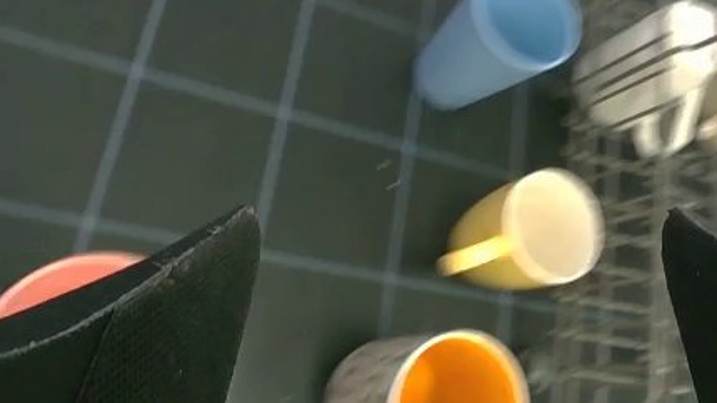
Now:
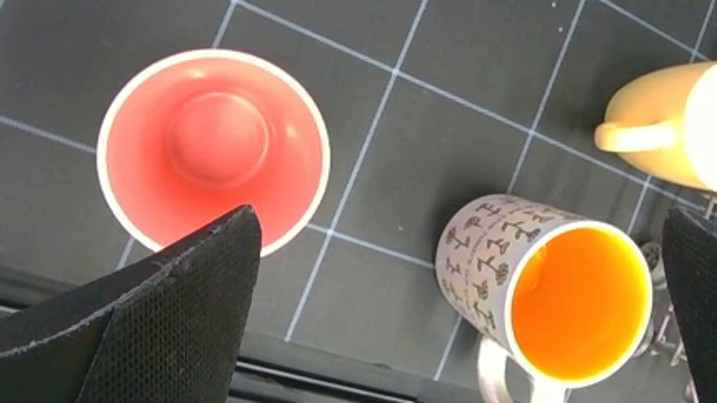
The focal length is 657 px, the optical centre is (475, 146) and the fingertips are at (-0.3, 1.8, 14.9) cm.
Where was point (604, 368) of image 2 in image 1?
out of view
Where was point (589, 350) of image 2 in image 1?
out of view
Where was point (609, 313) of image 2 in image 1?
out of view
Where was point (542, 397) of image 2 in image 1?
out of view
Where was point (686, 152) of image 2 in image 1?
[520, 255]
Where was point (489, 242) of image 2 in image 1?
[366, 380]
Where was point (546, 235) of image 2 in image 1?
[413, 354]
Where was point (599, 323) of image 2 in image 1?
out of view
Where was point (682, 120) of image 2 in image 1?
[506, 229]
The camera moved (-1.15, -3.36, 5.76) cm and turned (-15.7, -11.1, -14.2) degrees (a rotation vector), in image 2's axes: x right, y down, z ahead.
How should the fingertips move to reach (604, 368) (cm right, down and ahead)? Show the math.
Same point in image 1: out of view, so can't triangulate
Estimated depth ≈ 34.6 cm
Right of the camera ≈ 6.9 cm
Down from the camera ≈ 11.8 cm
Offset = (right, down, depth) - fingertips = (6.9, 11.8, 34.6) - (-0.3, 1.8, 14.9) = (7.2, 10.0, 19.7) cm
Is that point where the fingertips would close? no
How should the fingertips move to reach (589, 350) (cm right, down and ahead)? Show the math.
Same point in image 1: out of view, so can't triangulate
Estimated depth ≈ 36.4 cm
Right of the camera = (x - centre x) · depth / focal length = (589 - 475) · 36.4 / 657 = 6.3 cm
Down from the camera = (y - centre y) · depth / focal length = (350 - 146) · 36.4 / 657 = 11.3 cm
Offset = (right, down, depth) - fingertips = (6.3, 11.3, 36.4) - (-0.3, 1.8, 14.9) = (6.6, 9.5, 21.5) cm
Is that point where the fingertips would close? no
